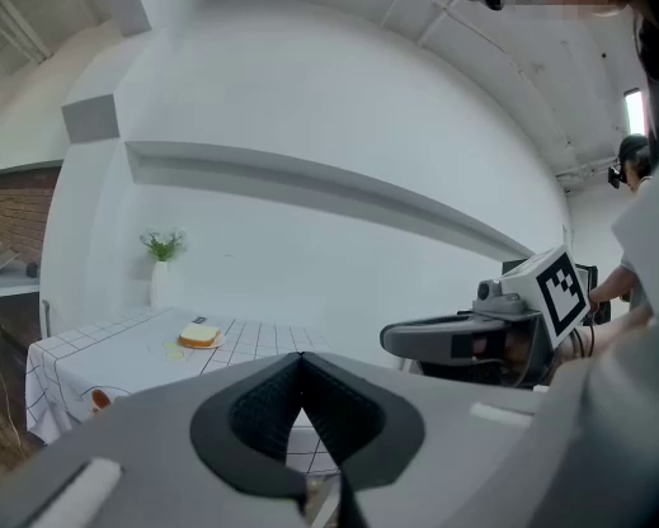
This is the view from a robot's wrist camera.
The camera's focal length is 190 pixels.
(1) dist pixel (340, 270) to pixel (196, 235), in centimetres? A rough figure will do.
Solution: It comes to 57 centimetres.
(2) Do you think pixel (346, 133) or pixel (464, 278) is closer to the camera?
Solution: pixel (346, 133)
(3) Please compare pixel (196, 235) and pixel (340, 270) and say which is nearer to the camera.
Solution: That's pixel (196, 235).
